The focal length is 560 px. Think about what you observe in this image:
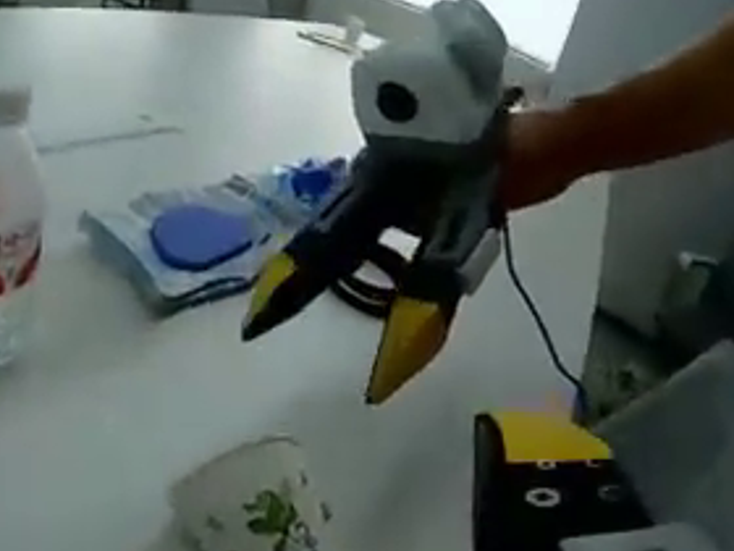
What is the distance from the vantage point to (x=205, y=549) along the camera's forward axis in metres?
0.230

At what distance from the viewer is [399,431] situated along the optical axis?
1.268 ft

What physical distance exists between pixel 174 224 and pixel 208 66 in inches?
24.04

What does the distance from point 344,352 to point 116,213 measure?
0.728 feet

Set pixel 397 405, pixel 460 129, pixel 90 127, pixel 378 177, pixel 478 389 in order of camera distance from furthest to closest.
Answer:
pixel 90 127 > pixel 478 389 > pixel 397 405 > pixel 378 177 > pixel 460 129

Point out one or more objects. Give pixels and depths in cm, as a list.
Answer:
- white paper cup [255, 523]: 22.4 cm
- blue packet [200, 240]: 45.9 cm
- white power strip [106, 129]: 57.5 cm

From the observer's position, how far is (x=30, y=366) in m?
0.289

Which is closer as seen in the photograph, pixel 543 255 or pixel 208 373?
pixel 208 373

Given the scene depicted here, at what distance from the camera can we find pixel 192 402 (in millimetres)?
330

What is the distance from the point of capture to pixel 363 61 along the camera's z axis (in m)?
0.268

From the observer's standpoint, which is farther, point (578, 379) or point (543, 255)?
point (543, 255)

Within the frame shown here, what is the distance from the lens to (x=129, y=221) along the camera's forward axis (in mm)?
431

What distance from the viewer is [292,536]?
22.4cm

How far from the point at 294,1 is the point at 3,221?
9.101ft

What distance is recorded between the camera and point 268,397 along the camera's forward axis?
364 mm

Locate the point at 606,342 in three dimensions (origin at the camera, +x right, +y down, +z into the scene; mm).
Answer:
(1120, 338, 2374)

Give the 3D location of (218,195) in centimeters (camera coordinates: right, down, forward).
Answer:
(-14.8, -8.0, 53.3)

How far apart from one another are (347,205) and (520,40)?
239.4 cm
